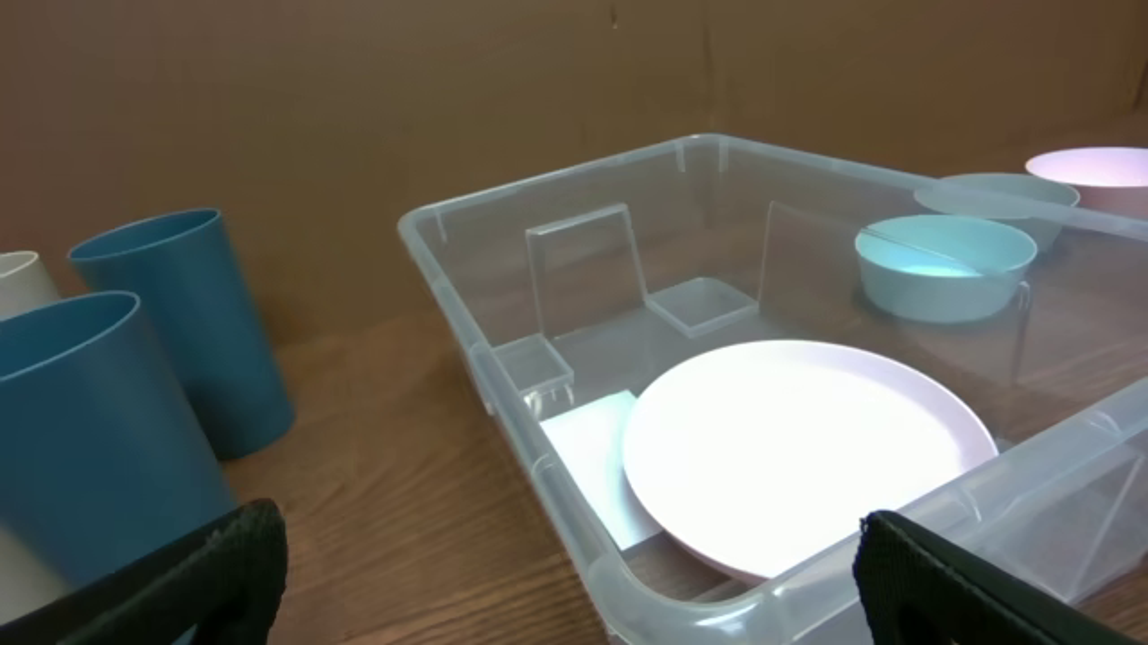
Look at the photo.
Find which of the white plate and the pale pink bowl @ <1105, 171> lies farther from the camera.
pale pink bowl
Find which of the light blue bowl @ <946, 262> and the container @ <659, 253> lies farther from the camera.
container
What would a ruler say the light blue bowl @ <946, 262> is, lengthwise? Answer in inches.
3.9
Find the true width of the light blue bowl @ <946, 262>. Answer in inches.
2.5
